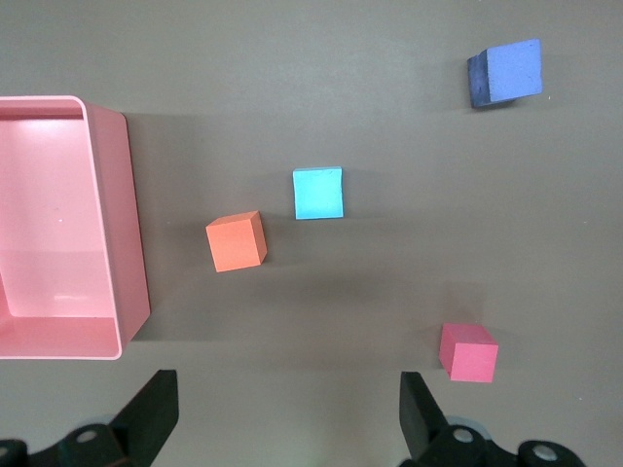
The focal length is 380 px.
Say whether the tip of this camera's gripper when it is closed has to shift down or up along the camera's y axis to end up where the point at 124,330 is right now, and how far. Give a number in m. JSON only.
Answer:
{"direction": "down", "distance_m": 0.057}

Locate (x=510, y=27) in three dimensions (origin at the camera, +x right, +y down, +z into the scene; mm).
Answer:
(242, -259, 461)

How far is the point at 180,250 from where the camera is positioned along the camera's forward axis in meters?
0.546

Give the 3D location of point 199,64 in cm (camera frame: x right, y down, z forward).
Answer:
(-14.9, -22.3, 48.2)

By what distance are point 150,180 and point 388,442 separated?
553 mm

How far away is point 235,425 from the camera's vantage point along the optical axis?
0.619 m

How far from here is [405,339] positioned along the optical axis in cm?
57.0

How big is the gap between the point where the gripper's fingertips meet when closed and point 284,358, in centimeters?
44.0

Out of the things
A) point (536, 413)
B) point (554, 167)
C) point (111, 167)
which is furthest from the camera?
point (536, 413)

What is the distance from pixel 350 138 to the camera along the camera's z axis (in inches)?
19.68

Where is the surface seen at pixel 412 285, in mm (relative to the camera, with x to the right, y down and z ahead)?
(142, 69, 549)

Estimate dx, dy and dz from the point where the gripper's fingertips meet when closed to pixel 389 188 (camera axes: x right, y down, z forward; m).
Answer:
(0.113, -0.130, 0.350)

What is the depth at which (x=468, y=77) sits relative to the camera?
476 millimetres

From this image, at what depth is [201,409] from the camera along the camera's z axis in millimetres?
612

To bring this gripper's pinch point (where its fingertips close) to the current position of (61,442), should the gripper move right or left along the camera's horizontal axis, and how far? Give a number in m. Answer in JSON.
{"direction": "left", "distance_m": 0.057}

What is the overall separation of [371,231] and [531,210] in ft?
0.728

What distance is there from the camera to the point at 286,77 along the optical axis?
48.3cm

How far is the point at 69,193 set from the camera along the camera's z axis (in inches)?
20.71

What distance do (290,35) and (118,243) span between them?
339 mm

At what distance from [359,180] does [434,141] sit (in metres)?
0.110

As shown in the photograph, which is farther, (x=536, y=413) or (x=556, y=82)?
(x=536, y=413)

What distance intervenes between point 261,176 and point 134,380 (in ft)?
1.285

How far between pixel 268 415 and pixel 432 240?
15.09 inches

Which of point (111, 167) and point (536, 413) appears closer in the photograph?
point (111, 167)

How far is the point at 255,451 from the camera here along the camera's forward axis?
0.630 metres

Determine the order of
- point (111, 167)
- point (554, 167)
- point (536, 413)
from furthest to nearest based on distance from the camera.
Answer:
point (536, 413) → point (554, 167) → point (111, 167)
